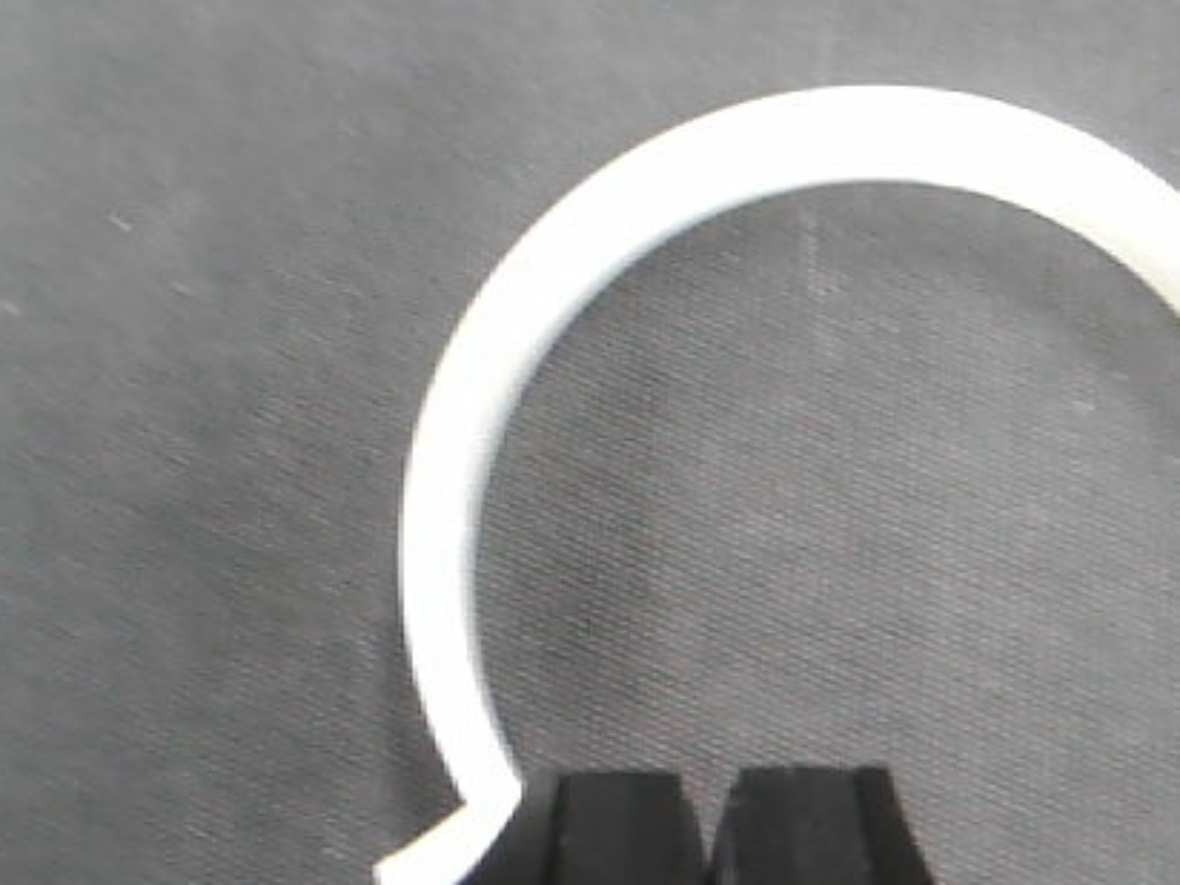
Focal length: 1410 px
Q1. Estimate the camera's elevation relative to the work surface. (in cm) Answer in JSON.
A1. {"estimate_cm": 25.8}

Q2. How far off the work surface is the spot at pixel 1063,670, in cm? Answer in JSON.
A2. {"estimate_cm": 0.0}

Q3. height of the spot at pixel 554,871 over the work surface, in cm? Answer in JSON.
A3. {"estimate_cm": 16.1}

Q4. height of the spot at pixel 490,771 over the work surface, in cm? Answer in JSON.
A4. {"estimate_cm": 2.4}

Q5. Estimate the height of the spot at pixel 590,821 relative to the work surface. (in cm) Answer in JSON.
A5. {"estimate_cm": 15.5}

